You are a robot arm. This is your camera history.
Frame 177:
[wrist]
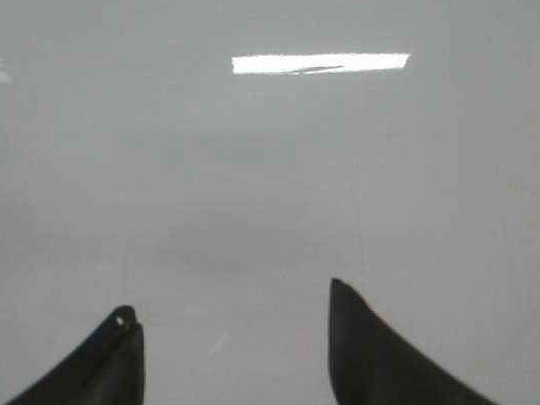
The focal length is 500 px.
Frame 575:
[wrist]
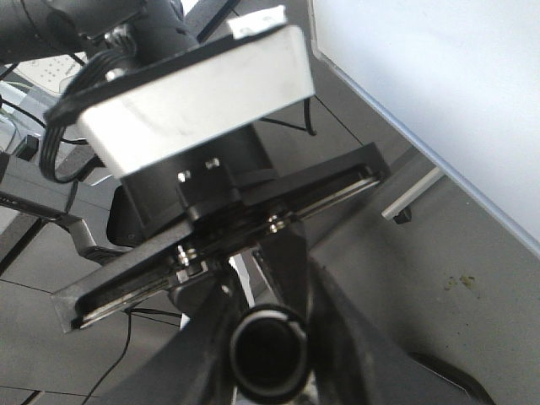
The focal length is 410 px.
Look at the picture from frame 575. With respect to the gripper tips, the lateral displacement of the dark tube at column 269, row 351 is 2 millimeters left.
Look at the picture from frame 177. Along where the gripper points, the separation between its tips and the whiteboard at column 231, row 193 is 255 millimeters.
